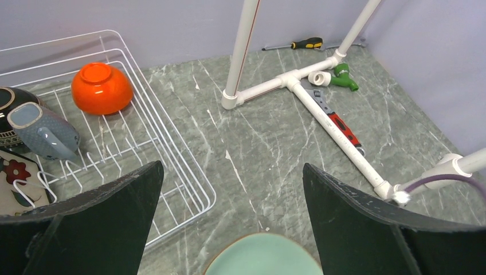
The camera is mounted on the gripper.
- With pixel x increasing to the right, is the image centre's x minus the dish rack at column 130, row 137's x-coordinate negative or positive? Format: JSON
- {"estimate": "positive"}
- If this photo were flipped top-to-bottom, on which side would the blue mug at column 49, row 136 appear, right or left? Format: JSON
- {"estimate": "left"}
